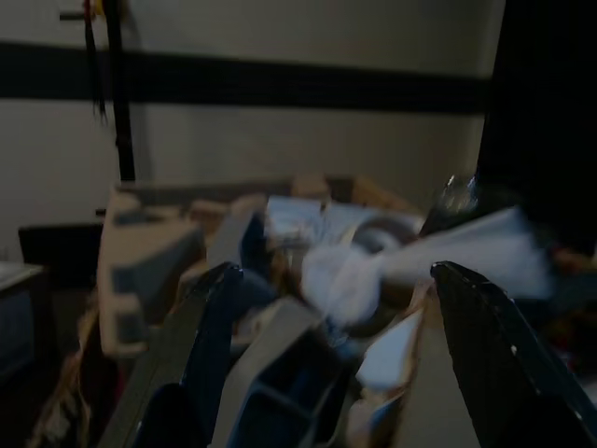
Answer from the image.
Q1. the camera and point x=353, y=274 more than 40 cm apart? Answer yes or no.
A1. No

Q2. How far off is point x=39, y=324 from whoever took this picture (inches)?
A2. 14 in

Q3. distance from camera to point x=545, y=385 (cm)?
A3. 6 cm

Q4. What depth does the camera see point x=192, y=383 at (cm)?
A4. 7 cm

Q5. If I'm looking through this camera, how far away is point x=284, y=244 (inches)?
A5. 10 in

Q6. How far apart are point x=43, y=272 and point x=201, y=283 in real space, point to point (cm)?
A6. 35 cm

